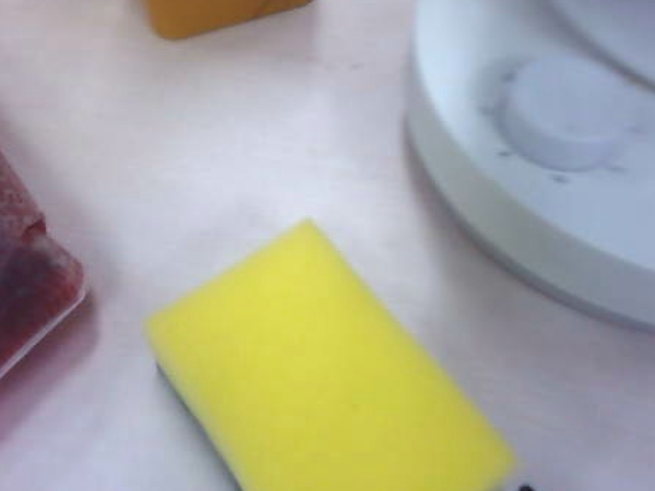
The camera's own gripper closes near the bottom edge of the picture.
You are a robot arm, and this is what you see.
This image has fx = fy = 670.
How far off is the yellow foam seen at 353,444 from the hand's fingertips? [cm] 10.2
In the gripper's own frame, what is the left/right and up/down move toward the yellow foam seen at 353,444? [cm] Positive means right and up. 1.9, -7.3
